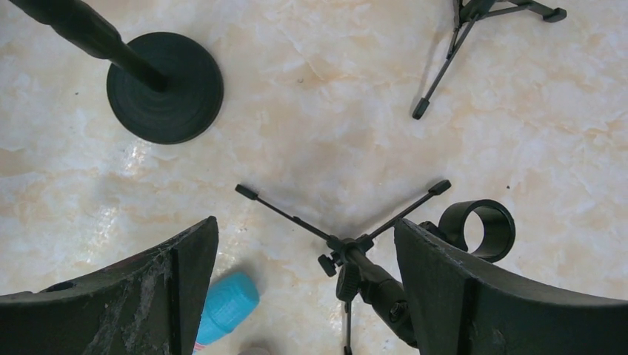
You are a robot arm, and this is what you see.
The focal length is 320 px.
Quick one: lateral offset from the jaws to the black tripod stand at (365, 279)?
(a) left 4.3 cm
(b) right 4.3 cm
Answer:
(b) right 4.3 cm
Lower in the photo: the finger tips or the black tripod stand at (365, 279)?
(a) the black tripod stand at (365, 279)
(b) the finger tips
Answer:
(a) the black tripod stand at (365, 279)
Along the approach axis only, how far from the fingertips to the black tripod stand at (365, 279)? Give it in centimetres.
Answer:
1.8 cm.
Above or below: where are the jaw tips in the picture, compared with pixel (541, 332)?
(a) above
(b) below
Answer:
(a) above
